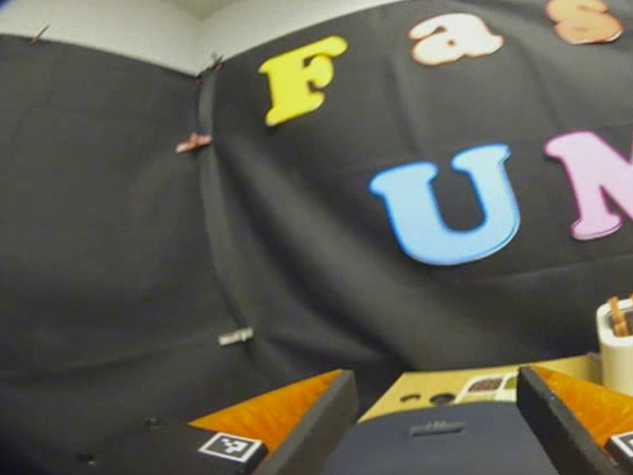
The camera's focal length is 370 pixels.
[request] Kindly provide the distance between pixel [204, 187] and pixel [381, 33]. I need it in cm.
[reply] 74.8 centimeters
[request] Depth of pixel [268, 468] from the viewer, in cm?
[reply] Maybe 7.3 centimeters.
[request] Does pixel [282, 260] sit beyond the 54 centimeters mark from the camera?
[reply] Yes.
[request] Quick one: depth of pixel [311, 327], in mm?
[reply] 1015 millimeters.
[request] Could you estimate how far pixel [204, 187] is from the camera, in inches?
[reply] Depth: 44.7 inches.
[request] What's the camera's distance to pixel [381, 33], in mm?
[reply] I'd estimate 846 millimeters.
